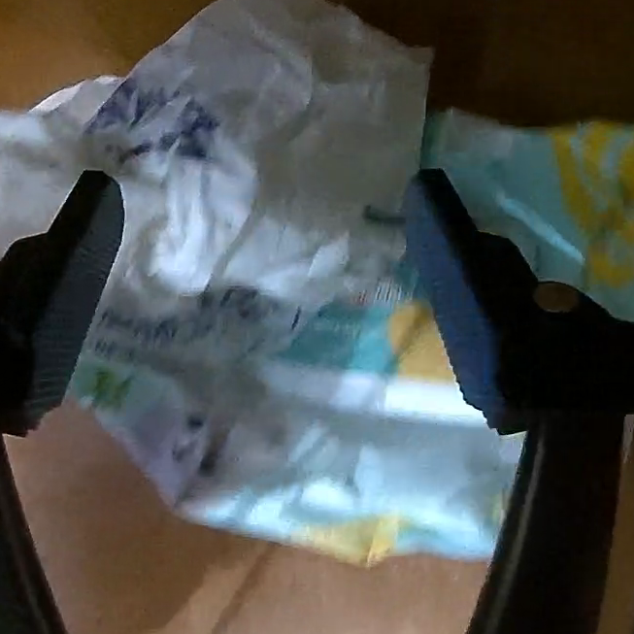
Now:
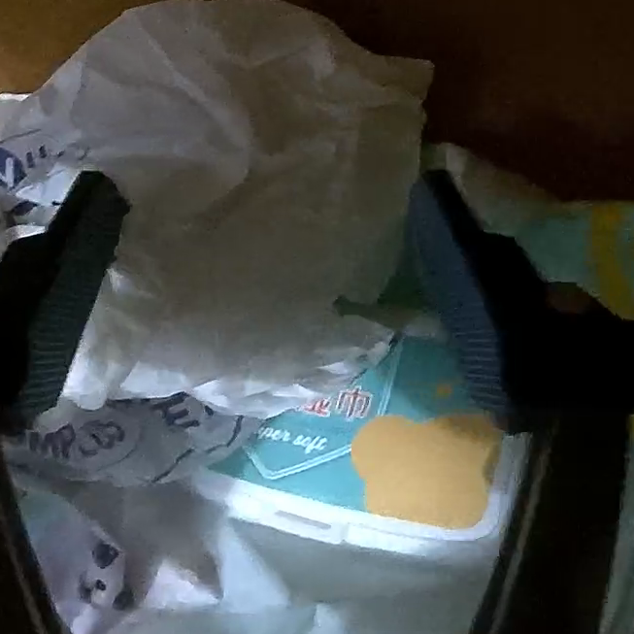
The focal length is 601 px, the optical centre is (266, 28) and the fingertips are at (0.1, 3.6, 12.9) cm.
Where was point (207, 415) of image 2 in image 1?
[273, 308]
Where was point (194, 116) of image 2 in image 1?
[259, 83]
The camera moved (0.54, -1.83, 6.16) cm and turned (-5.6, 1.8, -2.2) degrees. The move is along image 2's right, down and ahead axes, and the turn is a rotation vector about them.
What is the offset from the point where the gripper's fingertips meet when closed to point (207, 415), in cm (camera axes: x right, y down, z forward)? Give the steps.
In image 1: (273, 308)
Lens distortion: too large to triangulate
Depth ≈ 11.6 cm
Right of the camera ≈ -1.4 cm
Down from the camera ≈ 8.8 cm
From the fingertips = (right, down, depth) − fingertips = (-1.4, 8.8, 11.6) − (0.1, 3.6, 12.9) = (-1.5, 5.2, -1.3) cm
Between the fingers? no
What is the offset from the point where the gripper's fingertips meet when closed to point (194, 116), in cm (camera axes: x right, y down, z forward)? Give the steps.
In image 1: (259, 83)
Lens distortion: small
Corrected for the turn = (259, 83) rotated by (5.6, -1.8, 2.2) degrees = (239, 23)
Shift in y = 23 − 116 = -93 px
Pixels from centre = 23 − 28 = -5 px
Depth = (focal length × move down − pixels from centre × move ahead) / shift = (601 × (-1.83) − (-5) × 6.16) / (-93) = (-1099.83 − (-30.8)) / (-93) = -1069.03 / (-93) = 11.5 cm
Right of the camera = (x − centre x) × depth / focal length = (194 − 266) × 11.5 / 601 = -1.4 cm
Down from the camera = (y − centre y) × depth / focal length = (116 − 28) × 11.5 / 601 = 1.7 cm
From the fingertips = (right, down, depth) − fingertips = (-1.4, 1.7, 11.5) − (0.1, 3.6, 12.9) = (-1.5, -1.9, -1.4) cm
Between the fingers? no
